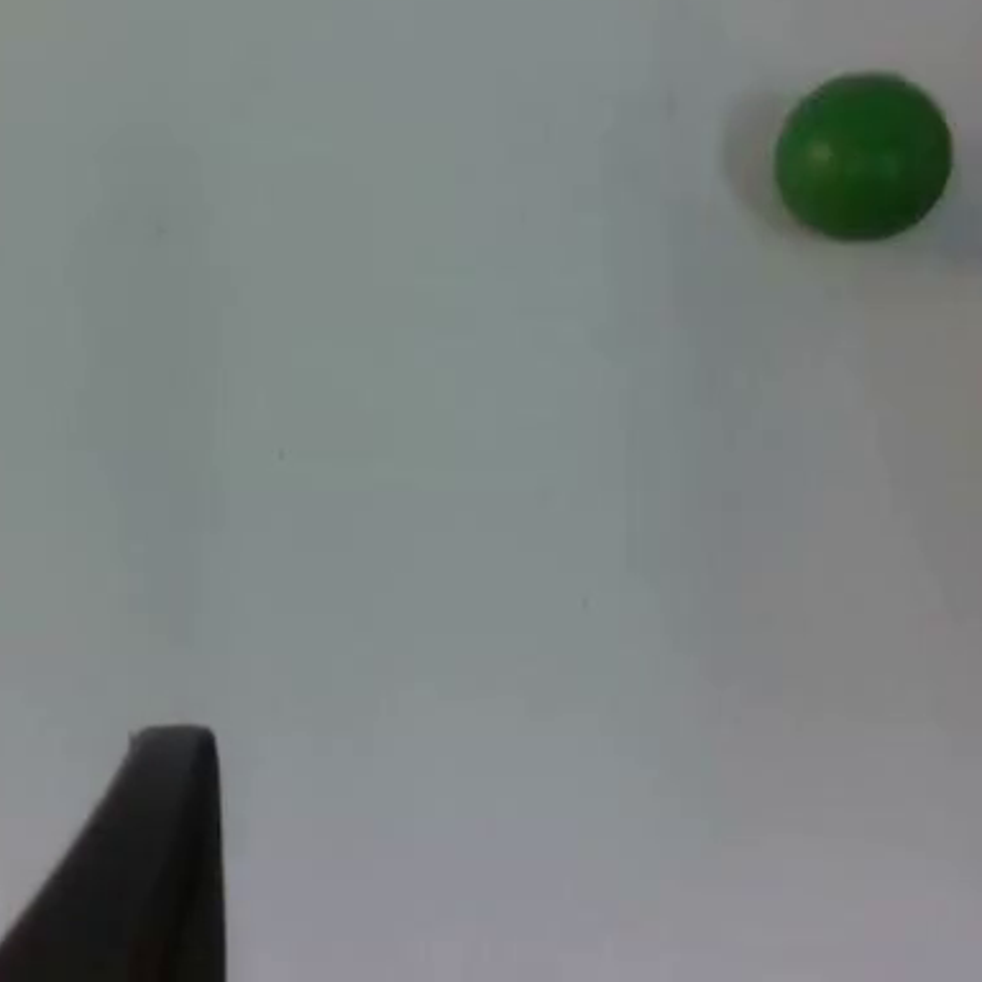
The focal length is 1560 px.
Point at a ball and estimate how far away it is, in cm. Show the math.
Pixel: (863, 154)
Opposite edges: (855, 74), (871, 239)
Apparent size = √((871 − 855)² + (239 − 74)²) = 166 px
Real size ≈ 4.4 cm
Depth = focal length × real size / apparent size = 1560 × 4.4 / 166 = 41.3 cm
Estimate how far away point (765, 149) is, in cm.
45.0
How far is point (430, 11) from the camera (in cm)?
46.1
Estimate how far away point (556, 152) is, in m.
0.448
